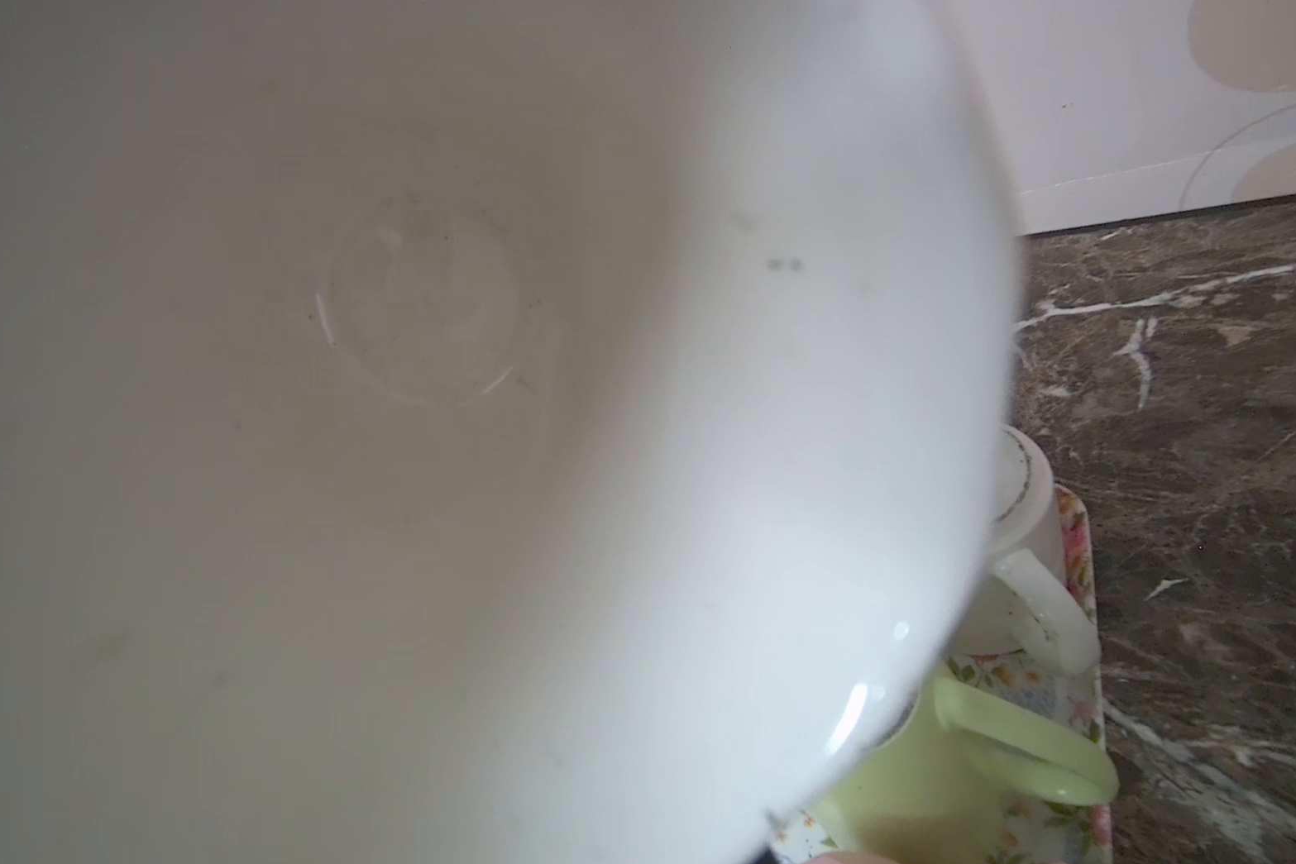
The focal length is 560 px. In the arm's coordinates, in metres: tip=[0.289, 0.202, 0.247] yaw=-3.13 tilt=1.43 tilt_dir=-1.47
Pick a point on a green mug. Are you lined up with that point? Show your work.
Green mug: pixel (916, 808)
Going straight down, the gripper lands: below the image
Error right in the image ≈ 0.039 m
Error up in the image ≈ 0.040 m
Image right, in the arm's axes = (cos(yaw), sin(yaw)) = (cos(-3.13), sin(-3.13)) = (-1.000, -0.012)
Image up, in the arm's axes = (-sin(yaw), cos(yaw)) = (0.012, -1.000)
Move = error right × image right + error up × image up = 0.039 × (-1.000, -0.012) + 0.040 × (0.012, -1.000) = (-0.039, -0.040) m
New position = tip + move = (0.289, 0.202) + (-0.039, -0.040) = (0.250, 0.162) m
Length of the move = √((-0.039)² + (-0.040)²) = 0.056 m
Lined up (within 0.02 m)? 0.056 ≥ 0.02, so no
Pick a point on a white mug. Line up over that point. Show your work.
White mug: pixel (1027, 612)
Going straight down, the gripper lands: below the image
Error right in the image ≈ 0.107 m
Error up in the image ≈ 0.095 m
Image right, in the arm's axes = (cos(yaw), sin(yaw)) = (cos(-3.13), sin(-3.13)) = (-1.000, -0.012)
Image up, in the arm's axes = (-sin(yaw), cos(yaw)) = (0.012, -1.000)
Move = error right × image right + error up × image up = 0.107 × (-1.000, -0.012) + 0.095 × (0.012, -1.000) = (-0.106, -0.096) m
New position = tip + move = (0.289, 0.202) + (-0.106, -0.096) = (0.183, 0.106) m
Length of the move = √((-0.106)² + (-0.096)²) = 0.143 m
Already lined up (within 0.02 m)? 0.143 ≥ 0.02, so no
